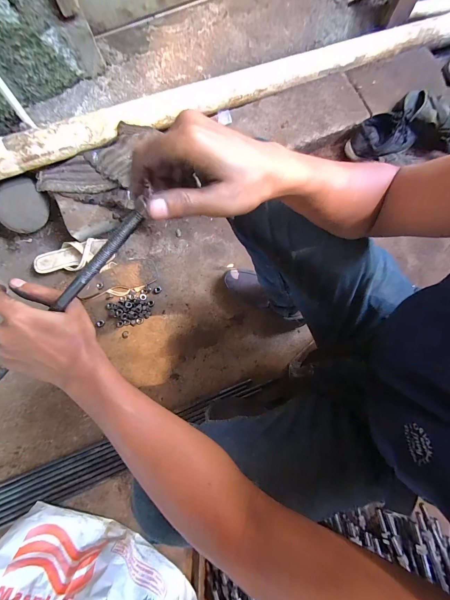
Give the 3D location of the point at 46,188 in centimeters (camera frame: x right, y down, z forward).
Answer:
(-54.3, -33.2, 80.2)

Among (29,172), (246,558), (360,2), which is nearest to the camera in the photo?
(246,558)

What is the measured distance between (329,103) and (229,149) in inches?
34.74

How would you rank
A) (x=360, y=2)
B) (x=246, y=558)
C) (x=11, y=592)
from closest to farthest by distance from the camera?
1. (x=246, y=558)
2. (x=11, y=592)
3. (x=360, y=2)

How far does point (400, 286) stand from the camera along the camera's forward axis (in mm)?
441

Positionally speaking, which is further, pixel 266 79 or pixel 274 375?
pixel 266 79

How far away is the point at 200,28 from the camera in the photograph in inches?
33.60

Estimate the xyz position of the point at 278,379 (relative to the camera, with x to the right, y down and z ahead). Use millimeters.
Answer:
(152, 233, 752)

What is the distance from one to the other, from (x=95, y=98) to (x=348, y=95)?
0.80 metres

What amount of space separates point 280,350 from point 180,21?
1.04 metres

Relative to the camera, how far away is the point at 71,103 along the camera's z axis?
81.3 cm

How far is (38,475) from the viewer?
672 millimetres

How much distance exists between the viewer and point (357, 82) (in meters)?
0.89

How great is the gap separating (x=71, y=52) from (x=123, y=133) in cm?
22.7

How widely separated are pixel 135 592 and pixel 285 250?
2.467ft

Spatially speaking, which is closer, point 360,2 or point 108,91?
point 108,91

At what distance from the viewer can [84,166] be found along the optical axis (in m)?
0.79

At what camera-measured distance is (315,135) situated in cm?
85.0

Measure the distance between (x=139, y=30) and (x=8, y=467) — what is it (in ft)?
4.29

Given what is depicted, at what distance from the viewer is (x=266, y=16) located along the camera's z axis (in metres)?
0.88

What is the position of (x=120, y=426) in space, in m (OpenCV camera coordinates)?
(-0.108, 0.131, 0.264)

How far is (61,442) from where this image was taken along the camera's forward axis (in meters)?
0.70
